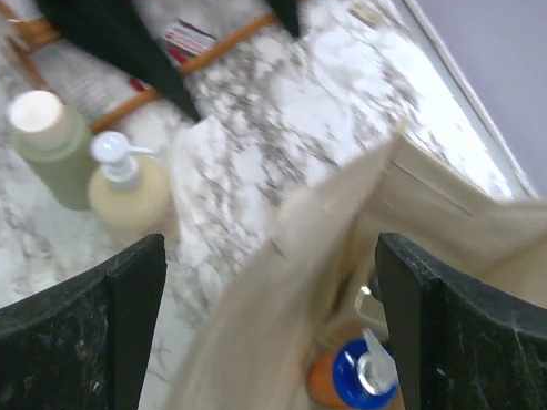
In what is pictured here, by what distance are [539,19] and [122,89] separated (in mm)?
561

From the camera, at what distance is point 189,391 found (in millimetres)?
230

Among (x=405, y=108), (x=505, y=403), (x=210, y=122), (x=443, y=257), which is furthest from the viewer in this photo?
(x=405, y=108)

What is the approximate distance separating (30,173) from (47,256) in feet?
0.37

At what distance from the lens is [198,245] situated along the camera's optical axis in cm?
52.9

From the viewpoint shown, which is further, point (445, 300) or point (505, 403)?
point (445, 300)

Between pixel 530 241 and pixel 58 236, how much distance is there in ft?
1.59

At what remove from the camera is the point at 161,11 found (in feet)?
2.20

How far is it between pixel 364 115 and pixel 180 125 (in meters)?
0.26

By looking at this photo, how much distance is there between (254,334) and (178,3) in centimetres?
56.5

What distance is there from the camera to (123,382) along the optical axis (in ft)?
0.37

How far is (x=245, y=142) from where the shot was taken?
0.59 metres

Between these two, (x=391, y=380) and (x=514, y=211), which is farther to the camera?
(x=391, y=380)

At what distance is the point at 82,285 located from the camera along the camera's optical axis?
10.1 cm

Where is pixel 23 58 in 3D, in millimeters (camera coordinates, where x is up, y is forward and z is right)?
(177, 528, -301)

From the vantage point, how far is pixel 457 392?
0.273 ft

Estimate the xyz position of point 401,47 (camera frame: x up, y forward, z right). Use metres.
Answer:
(0.259, 0.697, 0.209)

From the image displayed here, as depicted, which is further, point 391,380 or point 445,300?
point 391,380

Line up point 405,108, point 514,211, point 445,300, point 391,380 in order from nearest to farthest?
1. point 445,300
2. point 514,211
3. point 391,380
4. point 405,108

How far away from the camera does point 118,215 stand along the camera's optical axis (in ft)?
1.35

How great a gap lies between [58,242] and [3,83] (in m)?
0.25

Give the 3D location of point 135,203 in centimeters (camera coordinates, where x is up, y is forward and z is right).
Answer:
(0.2, 41.0, -12.7)

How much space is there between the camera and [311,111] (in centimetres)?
62.6
